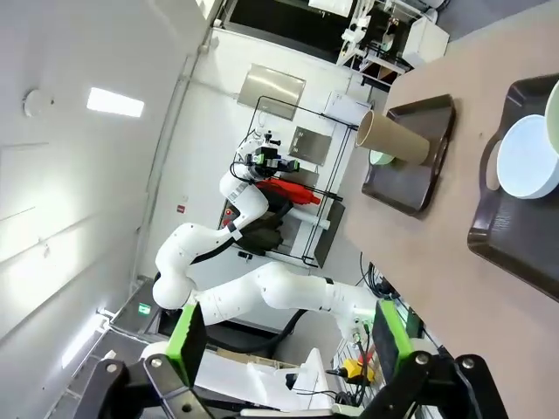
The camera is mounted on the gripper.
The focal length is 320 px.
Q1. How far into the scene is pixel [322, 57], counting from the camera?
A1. 157.9 in

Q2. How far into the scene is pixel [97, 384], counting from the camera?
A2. 3.1 in

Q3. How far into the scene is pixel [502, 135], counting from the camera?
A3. 15.8 in

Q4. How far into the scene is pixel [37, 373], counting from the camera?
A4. 75.5 in

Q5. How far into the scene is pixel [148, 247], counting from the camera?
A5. 173.4 in

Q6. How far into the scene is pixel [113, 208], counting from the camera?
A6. 116.9 in

